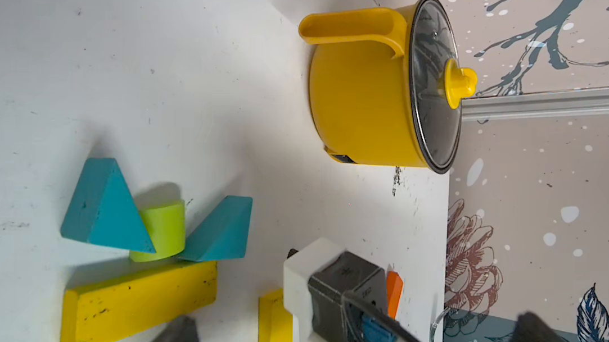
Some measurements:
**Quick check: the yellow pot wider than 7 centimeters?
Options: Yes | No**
Yes

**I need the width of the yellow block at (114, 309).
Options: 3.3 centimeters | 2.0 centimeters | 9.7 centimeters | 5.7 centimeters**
3.3 centimeters

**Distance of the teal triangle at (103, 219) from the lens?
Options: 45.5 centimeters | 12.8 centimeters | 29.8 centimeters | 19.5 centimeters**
19.5 centimeters

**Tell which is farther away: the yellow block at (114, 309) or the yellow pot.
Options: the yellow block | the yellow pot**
the yellow pot

